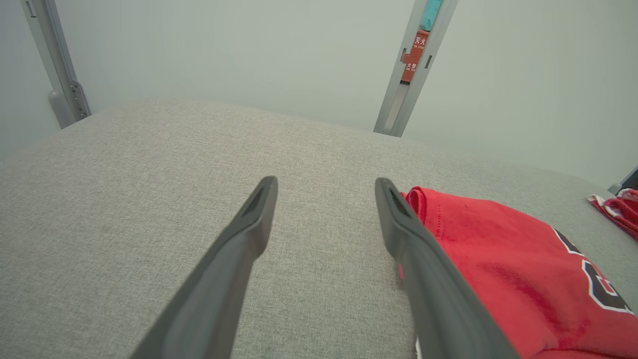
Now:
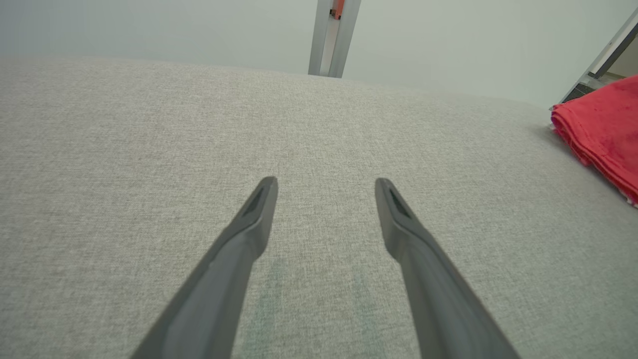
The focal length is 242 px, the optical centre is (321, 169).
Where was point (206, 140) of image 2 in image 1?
[322, 169]
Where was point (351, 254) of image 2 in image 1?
hidden
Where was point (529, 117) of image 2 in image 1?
[570, 188]
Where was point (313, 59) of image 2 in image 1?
[380, 119]
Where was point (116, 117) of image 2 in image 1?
[269, 148]
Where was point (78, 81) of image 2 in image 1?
[239, 121]
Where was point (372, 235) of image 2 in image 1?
hidden
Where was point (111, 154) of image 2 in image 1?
[271, 169]
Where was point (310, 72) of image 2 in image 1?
[375, 129]
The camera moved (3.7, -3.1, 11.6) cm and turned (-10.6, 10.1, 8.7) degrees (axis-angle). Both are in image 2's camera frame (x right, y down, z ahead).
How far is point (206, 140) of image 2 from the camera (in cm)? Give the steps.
Match in image 1: (322, 169)
Lens distortion: small
With the camera's turn undone = (322, 169) rotated by (10.6, -10.1, -8.7) degrees = (275, 127)
Disparity in x = 275 - 206 = 69 px
Pixels from centre = 275 - 321 = -46 px
Depth = (focal length * move right - pixels from centre * move ahead) / disparity = (242 * 3.7 - (-46) * 11.6) / 69 = (895.4 - (-533.6)) / 69 = 1429 / 69 = 20.7 cm
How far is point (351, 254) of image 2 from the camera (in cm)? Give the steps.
Match in image 1: hidden, so can't triangulate
Estimated depth: about 15.3 cm
